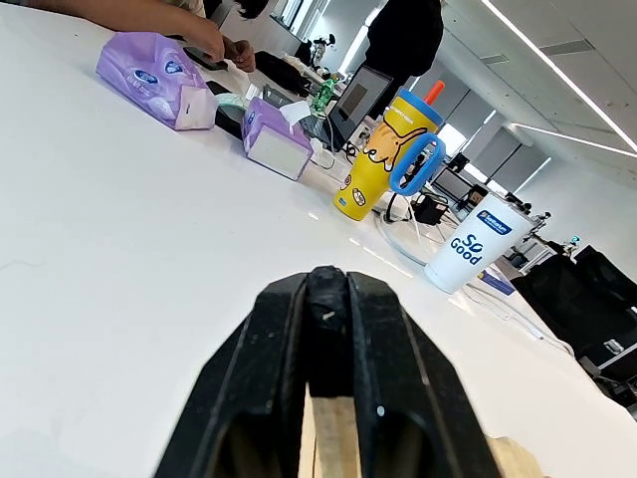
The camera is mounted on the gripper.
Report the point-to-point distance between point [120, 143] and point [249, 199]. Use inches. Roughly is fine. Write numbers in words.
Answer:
five inches
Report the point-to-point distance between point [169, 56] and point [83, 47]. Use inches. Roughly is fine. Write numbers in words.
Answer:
six inches
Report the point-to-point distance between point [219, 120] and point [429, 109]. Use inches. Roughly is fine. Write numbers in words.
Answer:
thirteen inches
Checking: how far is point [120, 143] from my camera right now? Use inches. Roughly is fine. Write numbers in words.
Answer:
twelve inches
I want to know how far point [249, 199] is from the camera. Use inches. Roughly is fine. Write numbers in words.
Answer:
fifteen inches
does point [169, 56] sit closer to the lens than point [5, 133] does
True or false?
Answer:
false
